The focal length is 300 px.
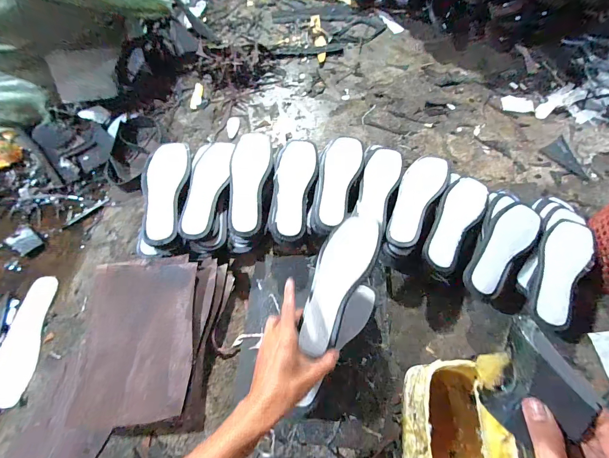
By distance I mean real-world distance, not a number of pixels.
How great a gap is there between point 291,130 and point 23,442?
2.705 feet

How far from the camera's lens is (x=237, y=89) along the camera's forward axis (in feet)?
2.781

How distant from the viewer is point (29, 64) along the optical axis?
725 mm

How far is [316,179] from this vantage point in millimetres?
621

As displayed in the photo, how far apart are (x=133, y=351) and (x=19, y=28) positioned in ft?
2.569

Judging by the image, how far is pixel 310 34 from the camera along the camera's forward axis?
0.964 meters

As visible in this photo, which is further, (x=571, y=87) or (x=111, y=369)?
(x=571, y=87)

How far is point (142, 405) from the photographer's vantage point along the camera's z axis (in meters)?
0.485

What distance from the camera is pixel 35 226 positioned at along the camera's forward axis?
70.9cm

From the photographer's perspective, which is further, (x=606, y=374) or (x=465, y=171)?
(x=465, y=171)

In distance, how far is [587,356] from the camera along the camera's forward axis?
1.825 ft

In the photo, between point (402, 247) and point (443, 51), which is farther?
point (443, 51)

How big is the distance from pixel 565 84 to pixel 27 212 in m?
1.522

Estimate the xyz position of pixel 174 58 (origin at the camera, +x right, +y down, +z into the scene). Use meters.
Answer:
(-0.393, -0.517, 0.901)

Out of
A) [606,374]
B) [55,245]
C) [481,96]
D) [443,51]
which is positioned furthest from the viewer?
[443,51]

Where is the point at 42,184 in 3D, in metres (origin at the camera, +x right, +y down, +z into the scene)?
(-0.670, -0.113, 0.760)

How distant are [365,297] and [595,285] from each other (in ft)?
1.516

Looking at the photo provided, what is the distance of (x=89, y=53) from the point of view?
790 millimetres

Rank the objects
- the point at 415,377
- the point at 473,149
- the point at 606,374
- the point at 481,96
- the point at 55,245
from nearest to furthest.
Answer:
the point at 415,377, the point at 606,374, the point at 55,245, the point at 473,149, the point at 481,96

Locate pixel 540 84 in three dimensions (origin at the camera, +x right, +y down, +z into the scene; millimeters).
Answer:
(711, -436, 896)

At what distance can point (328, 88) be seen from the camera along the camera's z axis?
0.866 m

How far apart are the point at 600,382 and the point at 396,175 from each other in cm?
52.9

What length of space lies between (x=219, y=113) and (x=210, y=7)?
0.505 m
